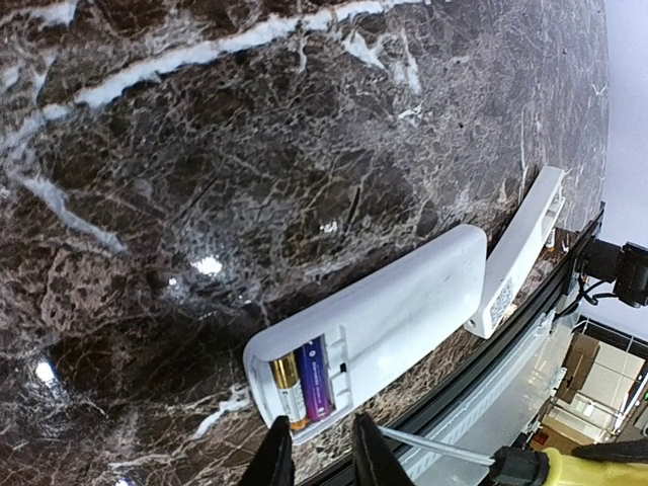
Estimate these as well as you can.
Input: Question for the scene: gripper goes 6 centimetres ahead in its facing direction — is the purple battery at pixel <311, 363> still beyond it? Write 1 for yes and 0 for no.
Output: 0
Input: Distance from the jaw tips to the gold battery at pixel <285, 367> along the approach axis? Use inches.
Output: Still 0.8 inches.
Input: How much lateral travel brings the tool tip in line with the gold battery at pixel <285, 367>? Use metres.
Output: From here, 0.013 metres left.
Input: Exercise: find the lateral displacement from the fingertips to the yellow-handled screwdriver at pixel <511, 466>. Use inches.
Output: 2.4 inches right, more or less.
